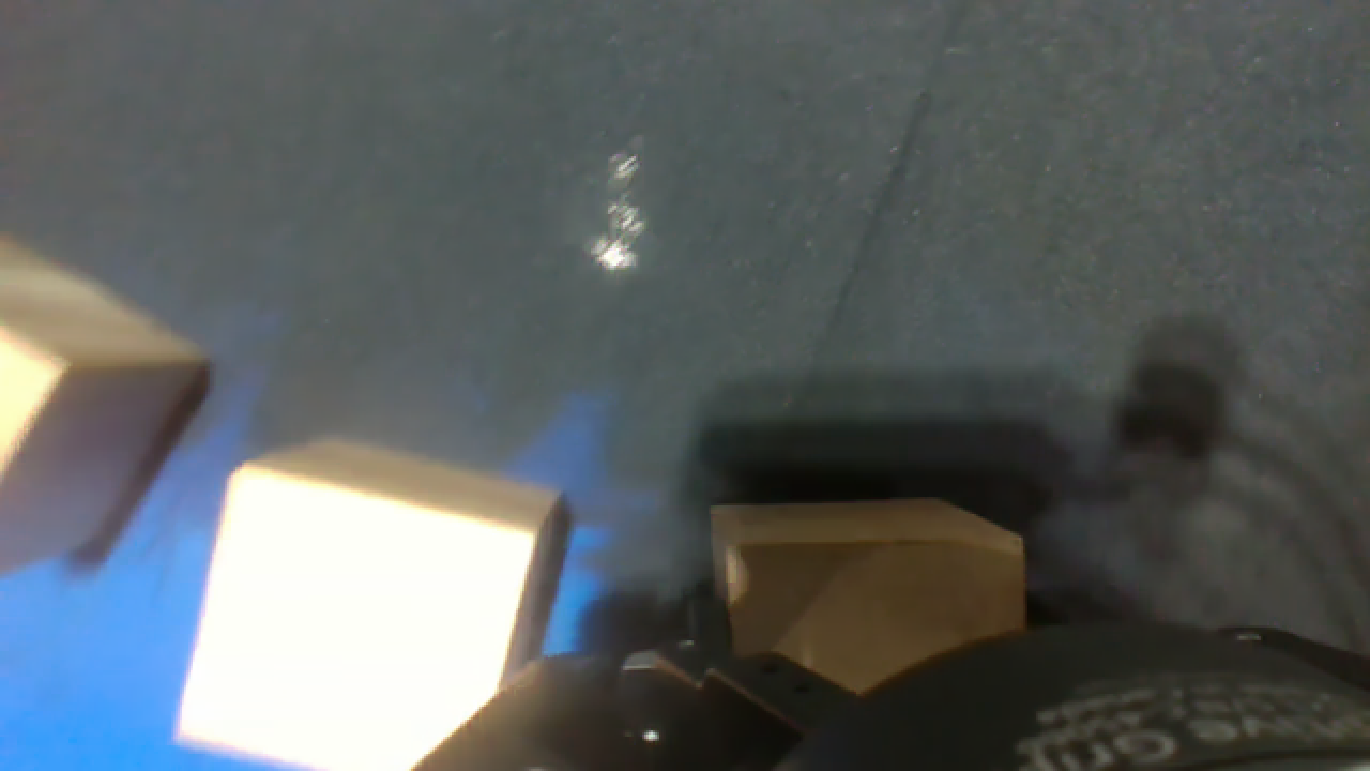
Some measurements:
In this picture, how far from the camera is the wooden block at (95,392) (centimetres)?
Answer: ~20.3cm
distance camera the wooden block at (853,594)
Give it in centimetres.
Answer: ~18.1cm
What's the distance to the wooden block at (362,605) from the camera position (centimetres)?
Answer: ~19.8cm
